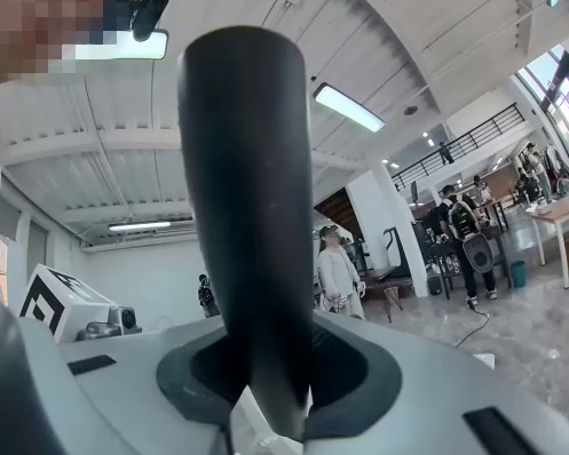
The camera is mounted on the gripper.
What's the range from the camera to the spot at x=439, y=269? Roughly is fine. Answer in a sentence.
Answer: The camera is separated from the spot at x=439, y=269 by 247 cm.
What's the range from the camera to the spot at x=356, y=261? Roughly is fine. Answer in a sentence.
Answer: The camera is separated from the spot at x=356, y=261 by 463 cm.
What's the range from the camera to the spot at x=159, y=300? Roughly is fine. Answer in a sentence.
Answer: The camera is separated from the spot at x=159, y=300 by 321 cm.
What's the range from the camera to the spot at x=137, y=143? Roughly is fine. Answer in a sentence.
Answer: The camera is separated from the spot at x=137, y=143 by 126 cm.
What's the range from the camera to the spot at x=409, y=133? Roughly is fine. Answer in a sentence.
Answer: The camera is separated from the spot at x=409, y=133 by 231 cm.
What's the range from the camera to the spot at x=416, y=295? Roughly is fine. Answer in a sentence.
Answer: The camera is separated from the spot at x=416, y=295 by 254 cm.
